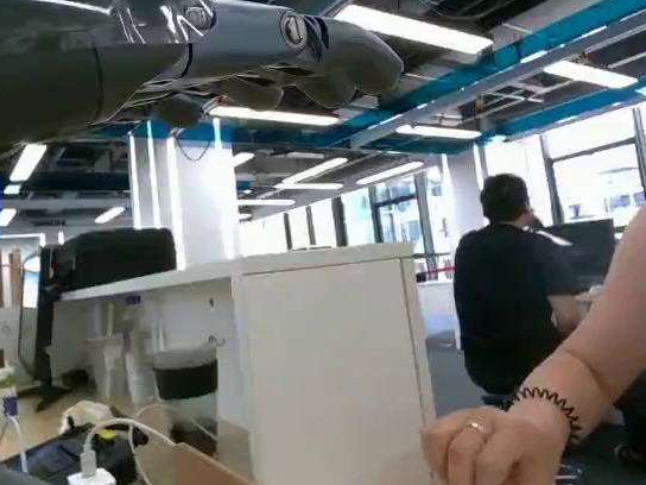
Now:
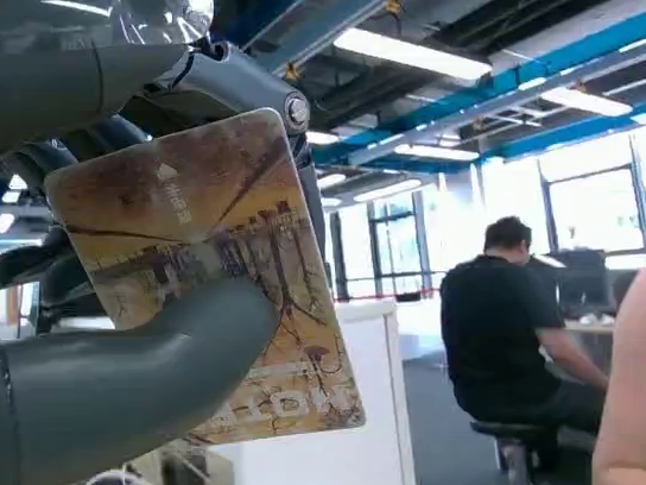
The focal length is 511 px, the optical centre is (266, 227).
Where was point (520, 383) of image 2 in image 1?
[532, 354]
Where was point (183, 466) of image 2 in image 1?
[193, 427]
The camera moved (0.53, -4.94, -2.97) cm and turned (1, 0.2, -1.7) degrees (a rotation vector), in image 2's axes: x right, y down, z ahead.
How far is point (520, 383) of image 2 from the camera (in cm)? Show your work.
Same point in image 1: (532, 354)
Lens distortion: small
Without the rotation = (532, 354) rotated by (-1, -0.2, 1.7) degrees = (527, 371)
Parallax in y = 371 - 383 = -12 px
Pixels from centre = 371 - 227 = 144 px
Depth = (focal length · move down - pixels from centre · move ahead) / parallax = (511 · (-4.94) - 144 · (-2.97)) / (-12) = (-2524.34 - (-427.68)) / (-12) = -2096.66 / (-12) = 174.7 cm
